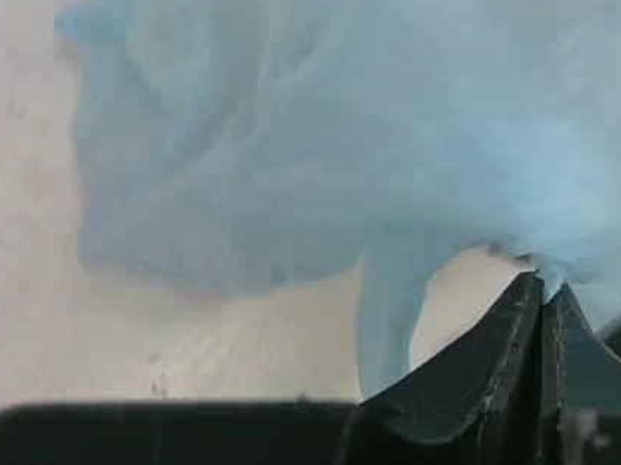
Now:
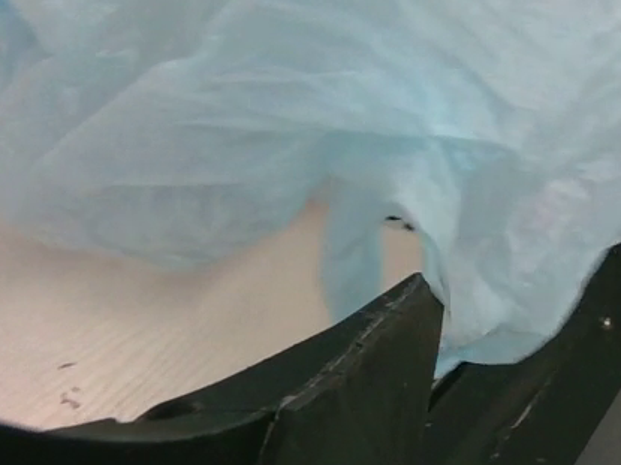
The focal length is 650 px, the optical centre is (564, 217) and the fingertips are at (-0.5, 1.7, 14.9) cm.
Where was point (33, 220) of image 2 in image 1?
[125, 250]
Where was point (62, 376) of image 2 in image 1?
[150, 366]
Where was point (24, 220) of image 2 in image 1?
[117, 249]
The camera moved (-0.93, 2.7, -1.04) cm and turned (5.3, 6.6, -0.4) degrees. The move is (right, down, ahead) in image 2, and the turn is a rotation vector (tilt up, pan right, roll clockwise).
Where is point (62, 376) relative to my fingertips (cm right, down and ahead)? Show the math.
Match in image 1: (150, 366)
Lens distortion: small
Corrected for the turn = (150, 366) rotated by (-5.3, -6.6, 0.4) degrees = (21, 444)
Shift in y = 444 - 376 = 68 px
Pixels from centre = 444 - 217 = 227 px
Depth = (focal length × move down - pixels from centre × move ahead) / shift = (650 × 2.7 - 227 × (-1.04)) / 68 = (1755 - (-236.08)) / 68 = 1991.08 / 68 = 29.3 cm
Right of the camera ≈ -23.0 cm
Down from the camera ≈ 7.3 cm
From the fingertips = (right, down, depth) - fingertips = (-23.0, 7.3, 29.3) - (-0.5, 1.7, 14.9) = (-22.5, 5.6, 14.4) cm
Between the fingers? no
